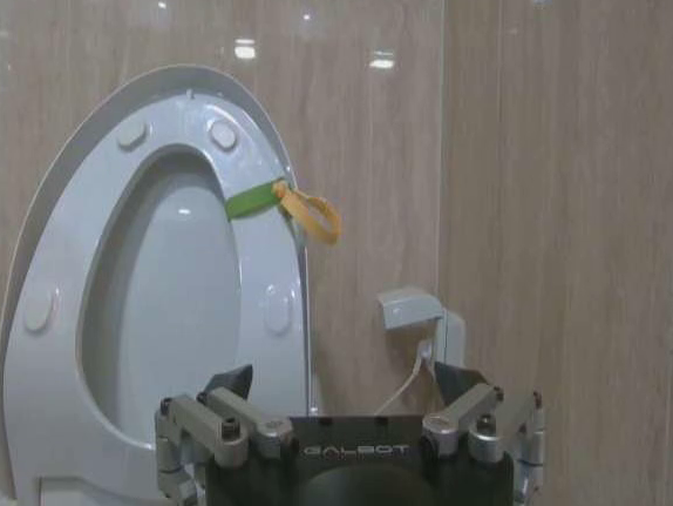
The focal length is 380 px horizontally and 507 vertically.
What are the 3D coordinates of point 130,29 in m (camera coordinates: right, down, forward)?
(-0.443, -0.359, 0.797)

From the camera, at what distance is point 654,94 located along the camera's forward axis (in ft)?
1.133

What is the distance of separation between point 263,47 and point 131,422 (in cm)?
61.0

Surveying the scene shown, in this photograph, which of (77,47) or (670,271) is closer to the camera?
(670,271)

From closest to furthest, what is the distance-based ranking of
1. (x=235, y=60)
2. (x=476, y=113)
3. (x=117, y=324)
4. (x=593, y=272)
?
1. (x=593, y=272)
2. (x=117, y=324)
3. (x=476, y=113)
4. (x=235, y=60)

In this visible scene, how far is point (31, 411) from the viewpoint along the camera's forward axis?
42.5cm

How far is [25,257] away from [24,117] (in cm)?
43.6

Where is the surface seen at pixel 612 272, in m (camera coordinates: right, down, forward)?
(0.284, 0.015, 0.387)

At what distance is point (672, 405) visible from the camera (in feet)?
1.044

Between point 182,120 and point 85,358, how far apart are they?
0.906 feet

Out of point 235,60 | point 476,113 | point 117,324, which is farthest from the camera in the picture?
point 235,60

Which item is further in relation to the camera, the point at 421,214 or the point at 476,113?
the point at 421,214

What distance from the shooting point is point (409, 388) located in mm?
800

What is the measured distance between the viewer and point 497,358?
2.019 ft

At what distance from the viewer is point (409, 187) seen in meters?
0.826

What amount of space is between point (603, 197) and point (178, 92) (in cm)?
57.4

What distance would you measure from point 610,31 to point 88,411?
66.6cm

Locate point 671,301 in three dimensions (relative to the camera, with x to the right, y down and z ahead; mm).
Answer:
(288, 31, 323)

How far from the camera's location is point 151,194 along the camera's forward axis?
54.1 cm

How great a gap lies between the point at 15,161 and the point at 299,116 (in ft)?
1.966

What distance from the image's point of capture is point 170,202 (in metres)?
0.550

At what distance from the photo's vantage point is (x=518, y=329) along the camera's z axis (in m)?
0.557

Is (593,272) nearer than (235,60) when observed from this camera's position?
Yes
